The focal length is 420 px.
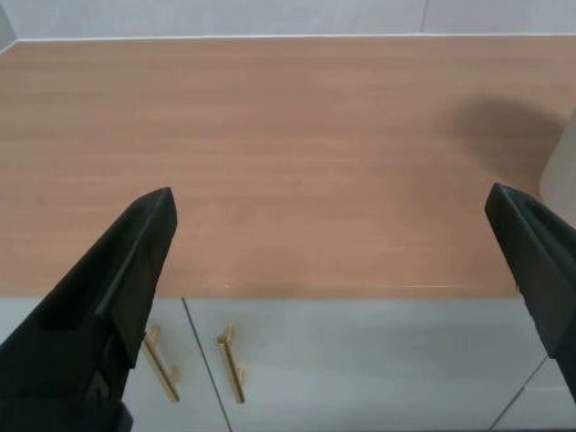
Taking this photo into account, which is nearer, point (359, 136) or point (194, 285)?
point (194, 285)

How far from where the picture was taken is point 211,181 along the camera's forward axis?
487 mm

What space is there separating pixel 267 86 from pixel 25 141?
34.8 centimetres

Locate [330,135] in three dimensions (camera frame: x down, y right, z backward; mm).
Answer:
(-108, 57, -551)

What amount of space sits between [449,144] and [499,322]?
0.23 meters

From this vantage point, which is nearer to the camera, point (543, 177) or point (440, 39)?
point (543, 177)

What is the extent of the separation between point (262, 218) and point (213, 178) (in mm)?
91

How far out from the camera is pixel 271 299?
0.37m

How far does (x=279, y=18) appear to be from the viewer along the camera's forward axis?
791 millimetres

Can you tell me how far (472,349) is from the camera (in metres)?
0.46

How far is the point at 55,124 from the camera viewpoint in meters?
0.59

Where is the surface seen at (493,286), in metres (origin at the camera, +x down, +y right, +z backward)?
(0.063, 0.184, -0.363)

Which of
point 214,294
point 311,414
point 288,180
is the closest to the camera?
point 214,294

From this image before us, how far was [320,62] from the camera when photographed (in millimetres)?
721

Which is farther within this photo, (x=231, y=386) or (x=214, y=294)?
(x=231, y=386)

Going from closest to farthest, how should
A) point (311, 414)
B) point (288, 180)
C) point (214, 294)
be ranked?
point (214, 294)
point (288, 180)
point (311, 414)

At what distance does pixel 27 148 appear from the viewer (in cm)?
55.1

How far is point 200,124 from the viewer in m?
0.58

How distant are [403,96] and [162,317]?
0.46m

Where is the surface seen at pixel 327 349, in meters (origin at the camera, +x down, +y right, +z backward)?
(0.146, 0.045, -0.457)

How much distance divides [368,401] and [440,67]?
0.55 metres

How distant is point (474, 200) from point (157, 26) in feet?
2.22

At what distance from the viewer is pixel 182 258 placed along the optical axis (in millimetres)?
400
